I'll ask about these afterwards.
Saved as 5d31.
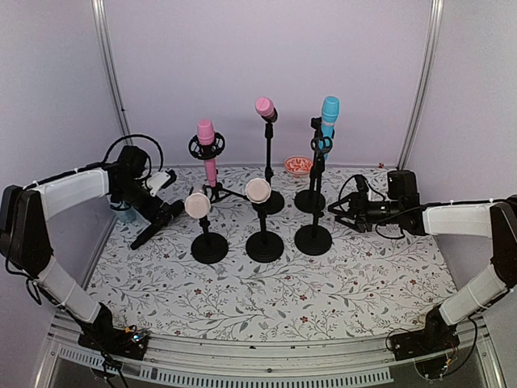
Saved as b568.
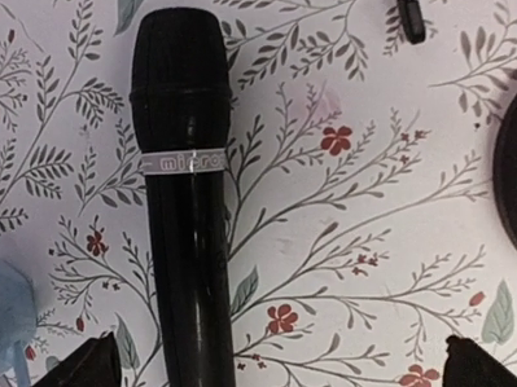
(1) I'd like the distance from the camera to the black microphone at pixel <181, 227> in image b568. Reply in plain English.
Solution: From where the picture was taken, the black microphone at pixel <181, 227> in image b568 is about 7.2 inches away.
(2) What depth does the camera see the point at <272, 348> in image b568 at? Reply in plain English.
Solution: The range from the camera to the point at <272, 348> in image b568 is 8.4 inches.
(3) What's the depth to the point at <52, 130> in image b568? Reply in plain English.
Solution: The depth of the point at <52, 130> in image b568 is 9.2 inches.
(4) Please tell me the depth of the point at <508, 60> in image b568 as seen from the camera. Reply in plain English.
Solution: In camera coordinates, the point at <508, 60> in image b568 has a depth of 7.1 inches.
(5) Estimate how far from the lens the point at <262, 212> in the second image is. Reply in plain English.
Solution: The distance from the camera to the point at <262, 212> in the second image is 8.3 inches.
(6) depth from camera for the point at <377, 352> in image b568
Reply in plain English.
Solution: Looking through the camera, the point at <377, 352> in image b568 is about 8.0 inches away.
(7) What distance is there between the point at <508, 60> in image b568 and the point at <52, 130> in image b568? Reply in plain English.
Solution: A straight line from the point at <508, 60> in image b568 to the point at <52, 130> in image b568 would be 9.7 inches long.
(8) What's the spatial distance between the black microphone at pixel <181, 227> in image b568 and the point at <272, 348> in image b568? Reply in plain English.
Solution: The real-world distance between the black microphone at pixel <181, 227> in image b568 and the point at <272, 348> in image b568 is approximately 3.2 inches.
